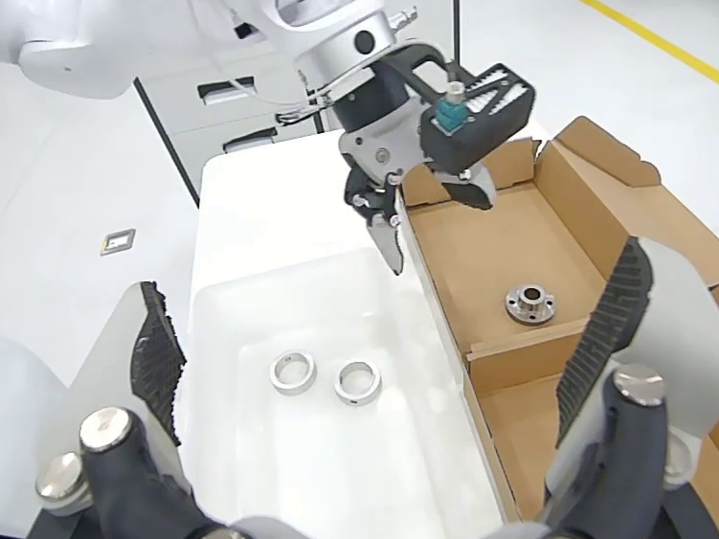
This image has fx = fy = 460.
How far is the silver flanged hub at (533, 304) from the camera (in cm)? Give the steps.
Physical size ≈ 5.7 cm
Edge pixels: (505, 304), (554, 304)
Size in pixels = 554 − 505 = 49 px
Depth = focal length × physical size ÷ size in pixels = 460 × 5.7 ÷ 49 = 53.5 cm
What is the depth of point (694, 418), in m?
0.078
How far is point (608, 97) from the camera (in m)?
2.135
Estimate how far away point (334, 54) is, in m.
0.304
